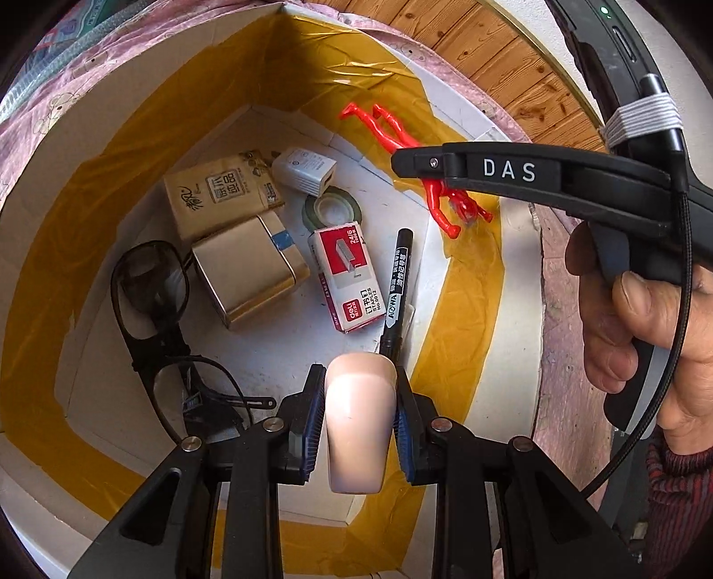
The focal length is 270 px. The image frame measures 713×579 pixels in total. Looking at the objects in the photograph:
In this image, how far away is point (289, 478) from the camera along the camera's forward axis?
0.066 m

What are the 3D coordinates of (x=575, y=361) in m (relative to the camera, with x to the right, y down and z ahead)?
(0.420, 0.114, 0.392)

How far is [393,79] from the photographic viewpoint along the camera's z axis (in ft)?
0.499

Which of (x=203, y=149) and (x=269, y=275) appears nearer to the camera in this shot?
(x=269, y=275)

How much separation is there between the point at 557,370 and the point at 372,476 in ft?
1.334

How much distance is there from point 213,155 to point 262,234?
0.372 ft

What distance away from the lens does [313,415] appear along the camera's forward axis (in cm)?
8.6

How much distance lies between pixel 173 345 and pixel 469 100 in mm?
577

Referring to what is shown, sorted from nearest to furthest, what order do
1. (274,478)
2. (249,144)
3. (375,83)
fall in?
(274,478), (375,83), (249,144)

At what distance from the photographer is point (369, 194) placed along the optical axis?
0.240 m

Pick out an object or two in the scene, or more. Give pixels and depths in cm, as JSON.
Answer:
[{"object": "gold tin", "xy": [247, 267], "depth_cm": 13.2}, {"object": "tissue pack", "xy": [219, 196], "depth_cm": 15.1}, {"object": "white box", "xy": [513, 276], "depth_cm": 13.8}, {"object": "black marker", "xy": [397, 285], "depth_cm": 20.6}, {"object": "white charger", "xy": [305, 171], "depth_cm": 18.2}, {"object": "tape roll", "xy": [332, 209], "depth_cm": 21.0}]

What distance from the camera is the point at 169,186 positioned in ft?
0.448

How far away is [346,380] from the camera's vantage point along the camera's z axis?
0.085 metres

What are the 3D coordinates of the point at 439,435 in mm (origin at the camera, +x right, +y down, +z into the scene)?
(25, 41, 74)

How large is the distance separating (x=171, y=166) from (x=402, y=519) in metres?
0.273

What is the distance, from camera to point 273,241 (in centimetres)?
14.0

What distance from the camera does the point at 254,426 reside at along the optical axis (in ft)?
0.253

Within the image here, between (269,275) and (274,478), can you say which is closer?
(274,478)
